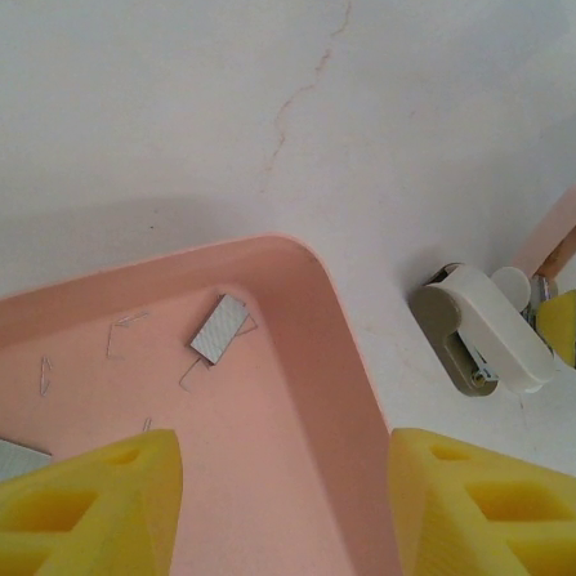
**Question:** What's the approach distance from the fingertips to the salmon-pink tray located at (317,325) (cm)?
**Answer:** 8.7 cm

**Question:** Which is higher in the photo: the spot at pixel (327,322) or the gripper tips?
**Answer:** The spot at pixel (327,322)

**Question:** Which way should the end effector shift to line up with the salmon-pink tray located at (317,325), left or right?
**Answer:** Right

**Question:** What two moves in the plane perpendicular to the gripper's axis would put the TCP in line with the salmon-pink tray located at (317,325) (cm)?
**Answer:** Right 1.3 cm, down 2.7 cm

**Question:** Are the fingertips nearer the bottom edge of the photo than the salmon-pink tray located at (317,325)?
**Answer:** Yes

